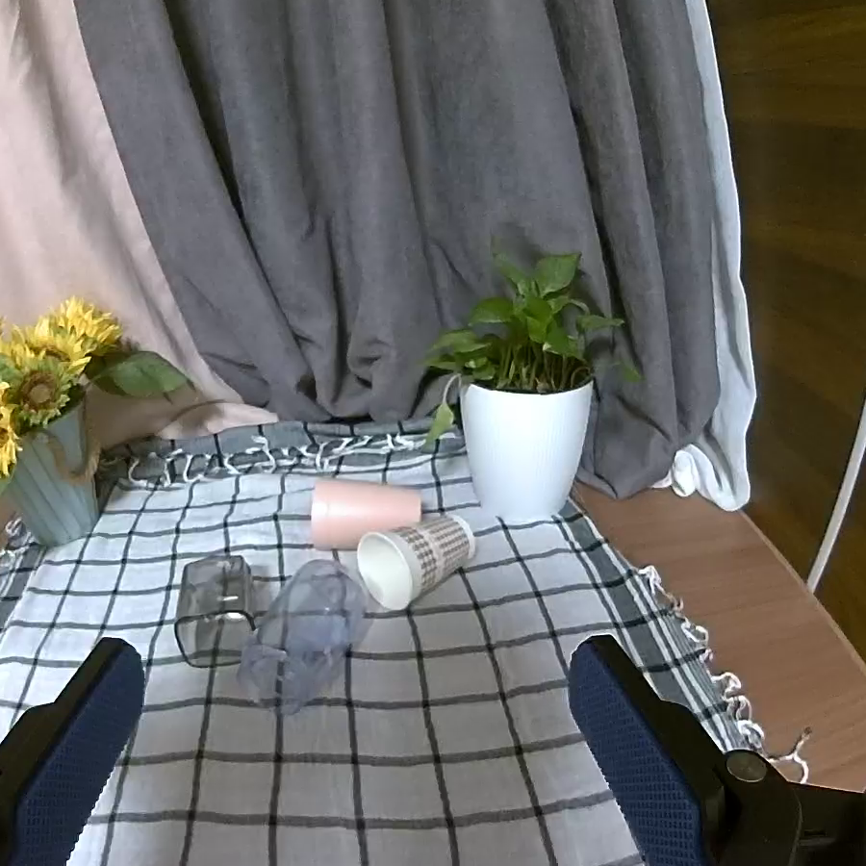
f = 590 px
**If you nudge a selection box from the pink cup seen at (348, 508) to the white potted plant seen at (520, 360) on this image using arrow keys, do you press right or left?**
right

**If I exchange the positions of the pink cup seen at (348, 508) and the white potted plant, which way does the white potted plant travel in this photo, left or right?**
left

